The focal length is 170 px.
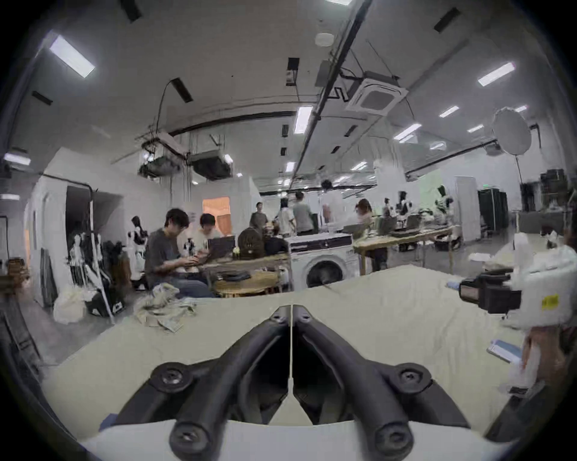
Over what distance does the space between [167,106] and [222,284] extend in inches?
230.00

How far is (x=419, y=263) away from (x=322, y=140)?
752.8cm

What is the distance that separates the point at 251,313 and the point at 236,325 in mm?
129

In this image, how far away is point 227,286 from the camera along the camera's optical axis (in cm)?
170.1

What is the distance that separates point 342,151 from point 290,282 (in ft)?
30.370

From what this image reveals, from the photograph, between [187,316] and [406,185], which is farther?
[406,185]

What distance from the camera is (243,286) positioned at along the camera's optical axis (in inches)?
64.49

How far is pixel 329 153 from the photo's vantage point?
29.681ft

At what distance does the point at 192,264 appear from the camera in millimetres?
1386

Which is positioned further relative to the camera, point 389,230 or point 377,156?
point 377,156

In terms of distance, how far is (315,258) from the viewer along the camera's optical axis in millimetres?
1459

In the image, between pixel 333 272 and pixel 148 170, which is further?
pixel 148 170

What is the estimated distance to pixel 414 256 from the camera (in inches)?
122.61

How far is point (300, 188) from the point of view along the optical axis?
895.8 cm

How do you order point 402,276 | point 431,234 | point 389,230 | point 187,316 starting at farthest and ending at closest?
1. point 389,230
2. point 431,234
3. point 402,276
4. point 187,316

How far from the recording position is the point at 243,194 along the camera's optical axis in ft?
20.501

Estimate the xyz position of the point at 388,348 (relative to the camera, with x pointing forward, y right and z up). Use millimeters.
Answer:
(390, 310, -367)

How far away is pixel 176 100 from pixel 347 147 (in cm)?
822.5

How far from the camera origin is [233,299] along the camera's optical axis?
3.276 ft

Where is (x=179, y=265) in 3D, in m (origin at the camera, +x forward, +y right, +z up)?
(1.352, -1.006, -0.315)

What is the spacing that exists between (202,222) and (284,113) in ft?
10.619

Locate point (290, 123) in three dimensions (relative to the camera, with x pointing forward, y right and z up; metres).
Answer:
(6.235, 0.073, 4.485)

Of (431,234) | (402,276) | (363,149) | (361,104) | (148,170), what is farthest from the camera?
(363,149)
